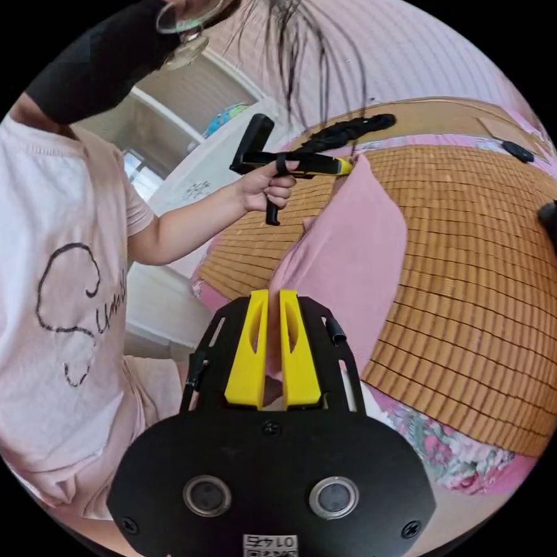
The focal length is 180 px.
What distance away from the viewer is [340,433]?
0.039 meters

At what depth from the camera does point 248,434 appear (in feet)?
0.128

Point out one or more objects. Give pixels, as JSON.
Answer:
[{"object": "bamboo mat", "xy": [474, 247]}, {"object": "garment", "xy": [348, 247]}]

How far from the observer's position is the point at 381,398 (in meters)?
0.213

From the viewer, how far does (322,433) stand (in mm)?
39

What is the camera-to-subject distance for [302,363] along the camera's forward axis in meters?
0.068

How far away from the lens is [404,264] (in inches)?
11.77

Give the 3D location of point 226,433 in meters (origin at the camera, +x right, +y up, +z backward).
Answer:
(-0.015, -0.046, -0.039)

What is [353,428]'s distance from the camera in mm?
39

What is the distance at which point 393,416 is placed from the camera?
0.185 metres
